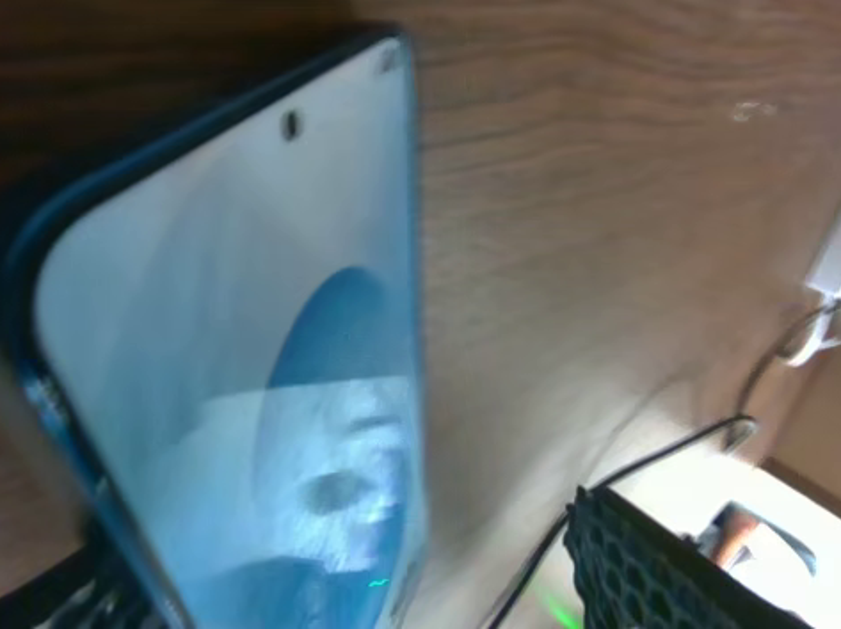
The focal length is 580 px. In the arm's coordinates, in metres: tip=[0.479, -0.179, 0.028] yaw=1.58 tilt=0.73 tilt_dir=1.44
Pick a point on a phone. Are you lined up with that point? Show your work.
Phone: at (184, 279)
Going straight down, the gripper lands at: (280, 399)
Error right in the picture ≈ -0.021 m
Error up in the picture ≈ 0.043 m
Picture right, in the arm's axes = (cos(yaw), sin(yaw)) = (cos(1.58), sin(1.58)) = (-0.009, 1.000)
Picture up, in the arm's axes = (-sin(yaw), cos(yaw)) = (-1.000, -0.009)
Move = error right * picture right + error up * picture up = -0.021 * (-0.009, 1.000) + 0.043 * (-1.000, -0.009) = (-0.043, -0.021) m
New position = tip + move = (0.479, -0.179) + (-0.043, -0.021) = (0.436, -0.200) m
Distance to move = sqrt((-0.043)^2 + (-0.021)^2) = 0.048 m
Lined up (within 0.02 m)? 0.048 >= 0.02, so no
